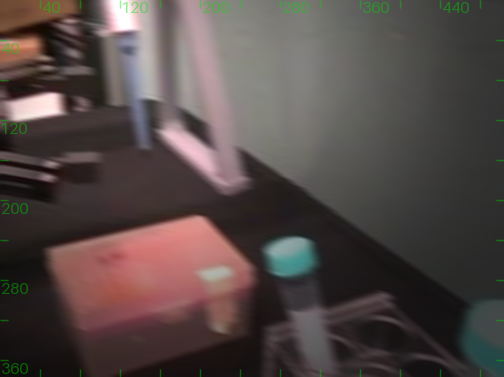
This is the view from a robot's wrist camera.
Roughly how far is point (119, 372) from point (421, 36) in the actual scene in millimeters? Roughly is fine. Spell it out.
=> six hundred thirteen millimetres
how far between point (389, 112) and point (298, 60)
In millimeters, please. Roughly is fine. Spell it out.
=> two hundred twenty-seven millimetres
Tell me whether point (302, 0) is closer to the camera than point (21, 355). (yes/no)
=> no
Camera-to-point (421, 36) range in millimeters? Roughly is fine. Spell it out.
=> eight hundred thirty-five millimetres
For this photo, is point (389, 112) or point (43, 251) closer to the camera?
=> point (43, 251)
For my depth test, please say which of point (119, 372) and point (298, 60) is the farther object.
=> point (298, 60)
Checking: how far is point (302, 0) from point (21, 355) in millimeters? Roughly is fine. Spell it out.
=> seven hundred eighty millimetres
